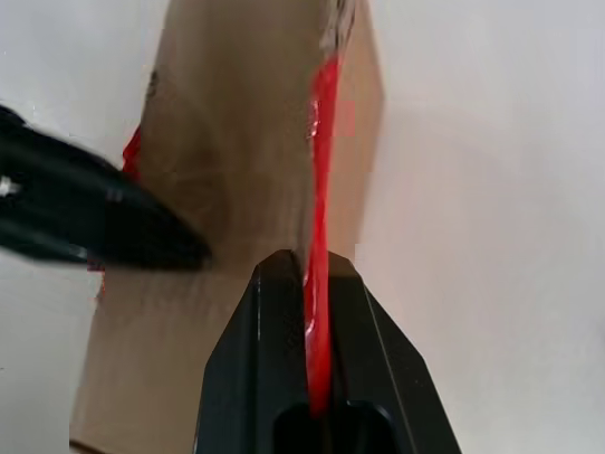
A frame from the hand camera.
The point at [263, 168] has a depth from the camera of 4.6 in.
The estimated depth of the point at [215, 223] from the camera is 4.7 in.
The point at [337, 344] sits 2.5 in from the camera.
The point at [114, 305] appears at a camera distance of 4.9 in.
